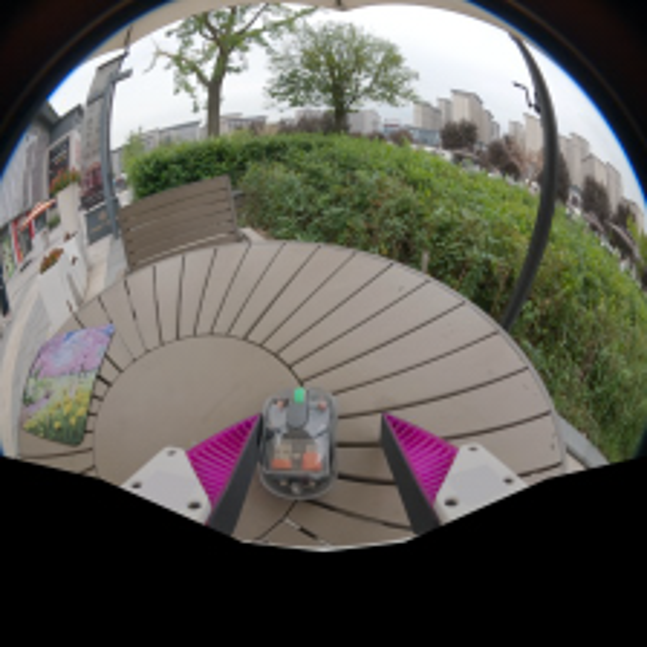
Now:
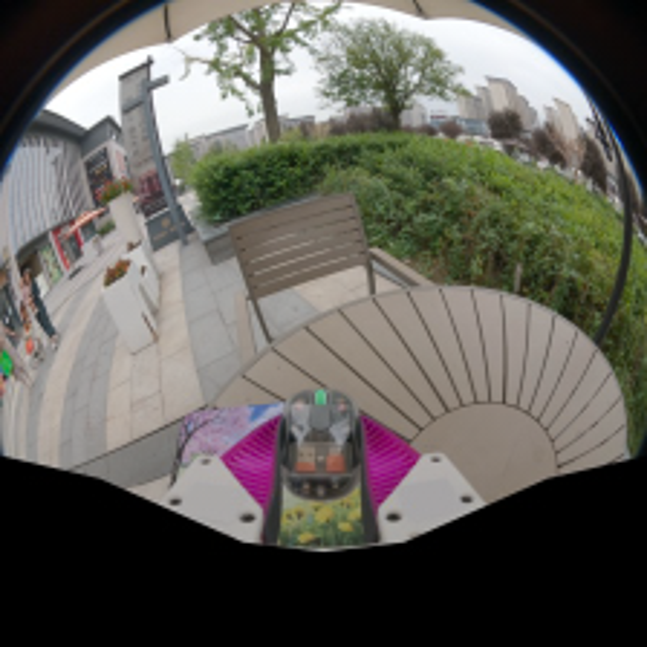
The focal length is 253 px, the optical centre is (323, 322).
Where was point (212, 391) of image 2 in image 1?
hidden
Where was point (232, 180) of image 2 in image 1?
[161, 174]
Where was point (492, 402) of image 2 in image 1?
[229, 338]
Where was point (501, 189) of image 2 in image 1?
[417, 181]
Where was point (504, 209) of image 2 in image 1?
[417, 199]
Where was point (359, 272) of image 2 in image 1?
hidden
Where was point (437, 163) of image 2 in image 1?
[358, 159]
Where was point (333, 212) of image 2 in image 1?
[207, 194]
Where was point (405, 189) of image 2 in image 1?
[321, 184]
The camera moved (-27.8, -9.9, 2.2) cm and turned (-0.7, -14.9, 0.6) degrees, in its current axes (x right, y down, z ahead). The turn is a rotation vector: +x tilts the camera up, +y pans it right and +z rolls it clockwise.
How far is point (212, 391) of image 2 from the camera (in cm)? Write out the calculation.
Same point in image 1: hidden, so can't triangulate
Depth by eye ≈ 135.7 cm
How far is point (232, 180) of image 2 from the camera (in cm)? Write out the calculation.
Same point in image 1: (161, 174)
Lens distortion: too large to triangulate
Depth by eye ≈ 265.9 cm
